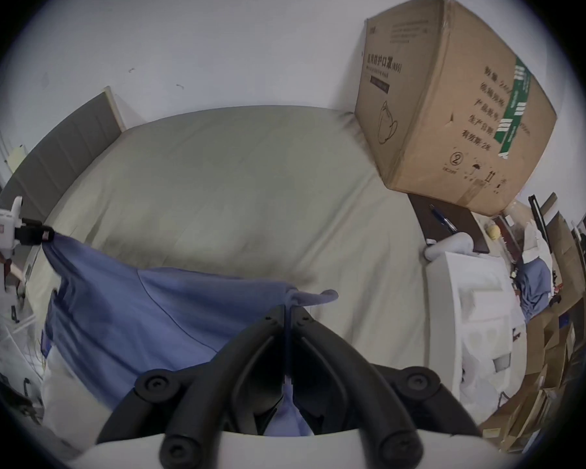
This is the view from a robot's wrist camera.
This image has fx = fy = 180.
The point at (x=293, y=189) appears at a camera distance of 39.6 centimetres.
The point at (x=137, y=205) appears at a camera distance of 36.1 centimetres.
The point at (x=295, y=118) appears at a camera distance of 64.5 centimetres.
The point at (x=144, y=106) appears at a camera distance of 71.0 centimetres.
